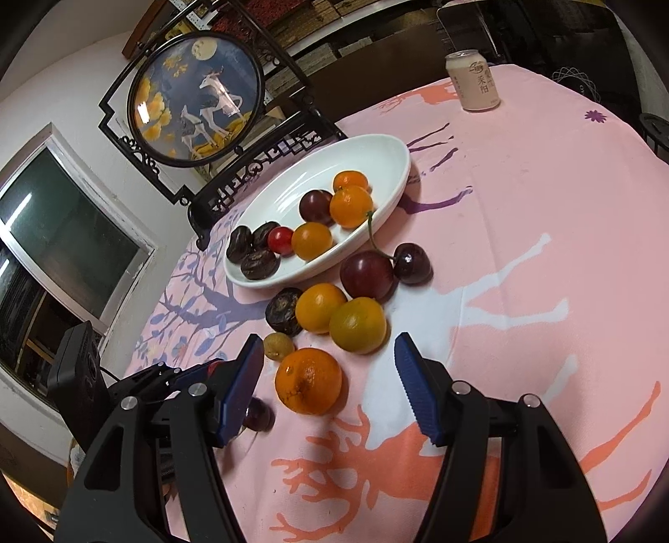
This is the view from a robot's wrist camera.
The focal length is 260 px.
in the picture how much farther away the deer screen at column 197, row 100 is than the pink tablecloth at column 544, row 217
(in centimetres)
Roughly 24.4 cm
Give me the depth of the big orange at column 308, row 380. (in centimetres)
Roughly 14.0 cm
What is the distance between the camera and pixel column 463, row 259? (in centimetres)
Roughly 16.4 cm
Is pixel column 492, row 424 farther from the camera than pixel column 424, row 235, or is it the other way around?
Pixel column 424, row 235
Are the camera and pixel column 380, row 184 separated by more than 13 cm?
Yes
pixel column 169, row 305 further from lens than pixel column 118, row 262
No
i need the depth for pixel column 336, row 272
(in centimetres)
Roughly 23.0 cm
